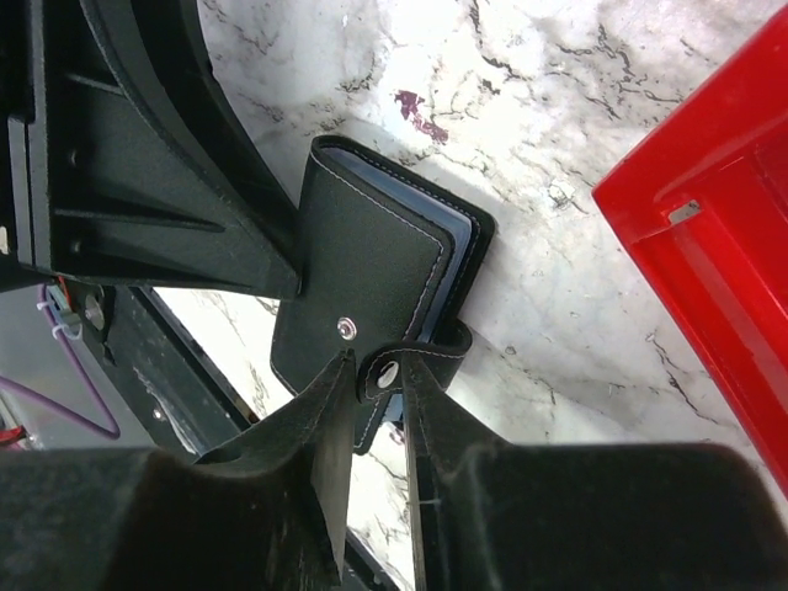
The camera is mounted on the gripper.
- In the direction the fingers point, how far is the black card holder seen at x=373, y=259 ahead of the jaws?
1) 3 cm
2) 2 cm
- 1
